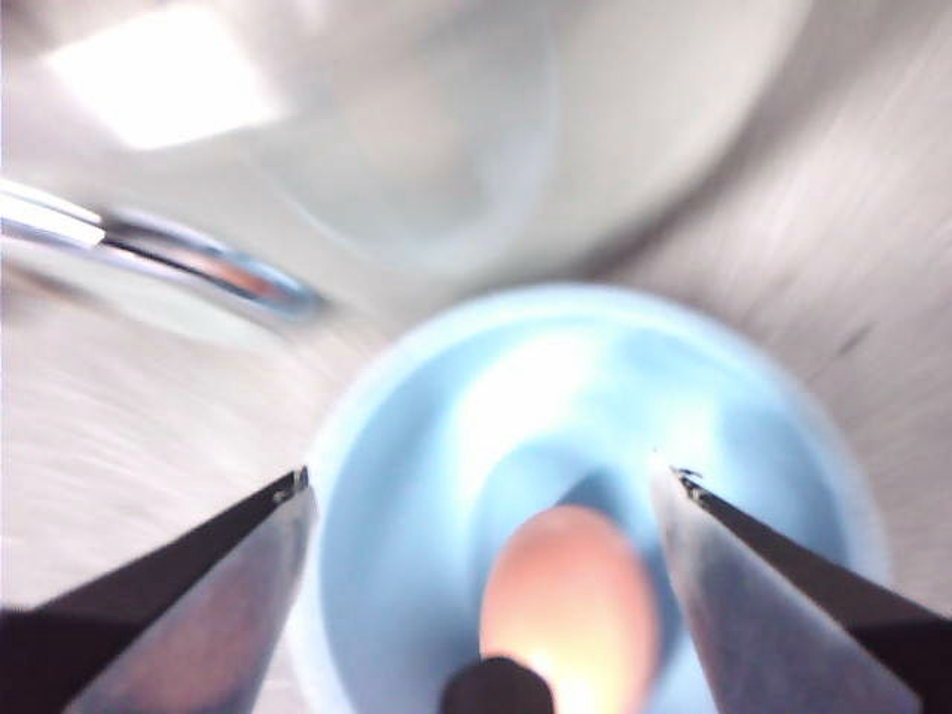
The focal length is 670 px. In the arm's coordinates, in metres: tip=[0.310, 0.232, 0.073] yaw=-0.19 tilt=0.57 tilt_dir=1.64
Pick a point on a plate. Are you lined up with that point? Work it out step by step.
Plate: pixel (446, 446)
Going straight down, the gripper lands at: (515, 483)
Offset right in the image ≈ -0.016 m
Offset up in the image ≈ 0.009 m
Image right, in the arm's axes = (cos(yaw), sin(yaw)) = (cos(-0.19), sin(-0.19)) = (0.982, -0.189)
Image up, in the arm's axes = (-sin(yaw), cos(yaw)) = (0.189, 0.982)
Move = offset right × image right + offset up × image up = -0.016 × (0.982, -0.189) + 0.009 × (0.189, 0.982) = (-0.014, 0.012) m
New position = tip + move = (0.310, 0.232) + (-0.014, 0.012) = (0.296, 0.244) m
Distance to move = √((-0.014)² + 0.012²) = 0.018 m
Lined up (within 0.02 m)? 0.018 < 0.02, so yes
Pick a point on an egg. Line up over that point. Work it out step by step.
Egg: pixel (574, 603)
Going straight down, the gripper lands at: (515, 483)
Offset right in the image ≈ 0.016 m
Offset up in the image ≈ -0.027 m
Image right, in the arm's axes = (cos(yaw), sin(yaw)) = (cos(-0.19), sin(-0.19)) = (0.982, -0.189)
Image up, in the arm's axes = (-sin(yaw), cos(yaw)) = (0.189, 0.982)
Move = offset right × image right + offset up × image up = 0.016 × (0.982, -0.189) + (-0.027) × (0.189, 0.982) = (0.011, -0.030) m
New position = tip + move = (0.310, 0.232) + (0.011, -0.030) = (0.321, 0.202) m
Distance to move = √(0.011² + (-0.030)²) = 0.032 m
Lined up already (within 0.02 m)? 0.032 ≥ 0.02, so no
